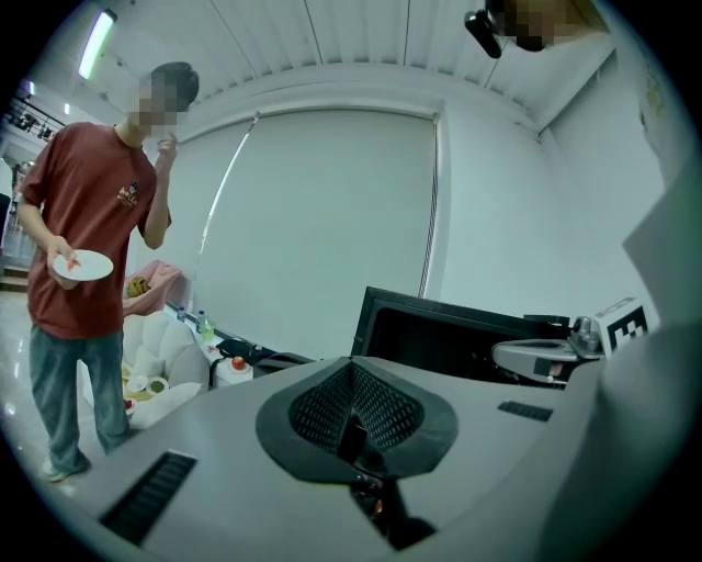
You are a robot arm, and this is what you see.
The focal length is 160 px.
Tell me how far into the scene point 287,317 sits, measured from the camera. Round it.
101 cm.
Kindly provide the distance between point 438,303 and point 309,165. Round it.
129 cm.
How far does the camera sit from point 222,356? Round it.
89 cm.
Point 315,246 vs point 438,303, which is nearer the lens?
Point 438,303.
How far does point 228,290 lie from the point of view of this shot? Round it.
107 cm.
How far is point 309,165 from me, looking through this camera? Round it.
109 cm.
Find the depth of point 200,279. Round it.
112 cm.
